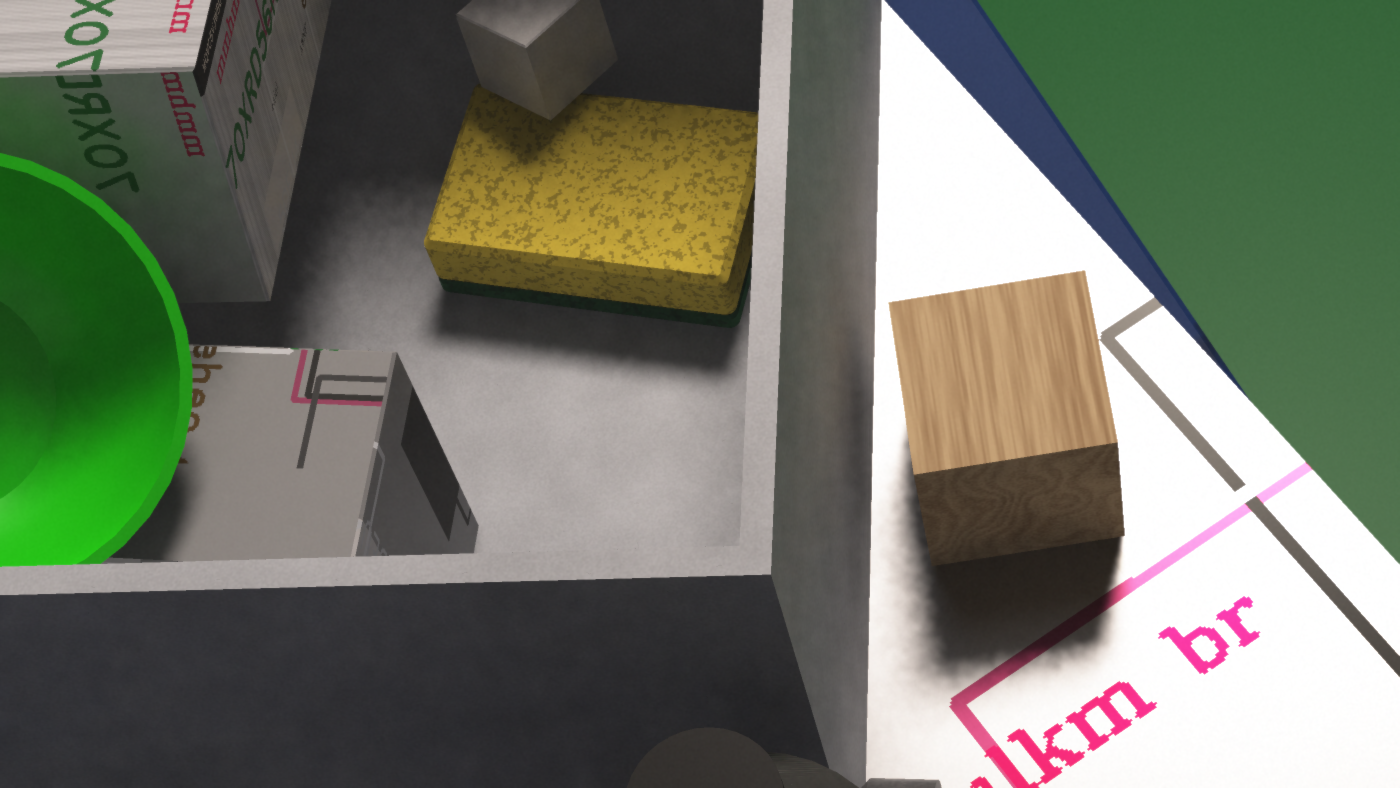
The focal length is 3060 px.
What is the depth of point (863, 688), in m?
0.76
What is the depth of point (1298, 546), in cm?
77.3
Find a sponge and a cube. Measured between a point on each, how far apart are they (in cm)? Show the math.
Sponge: pixel (601, 207), depth ≈ 82.4 cm
Cube: pixel (1008, 418), depth ≈ 74.7 cm
Offset in the image plane ≈ 11.6 cm
Depth offset = 82.4 - 74.7 = 7.7 cm
Distance = sqrt(offset in the image plane^2 + depth offset^2) = sqrt(11.6^2 + 7.7^2) = 13.9 cm
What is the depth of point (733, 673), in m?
0.64
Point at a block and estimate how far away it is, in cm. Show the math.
Pixel: (537, 49)
Opposite edges: (472, 60), (616, 60)
Size in pixels = 616 - 472 = 144 px
Actual size ≈ 3.9 cm
Depth = focal length * actual size / size in pixels = 3060 * 3.9 / 144 = 82.9 cm
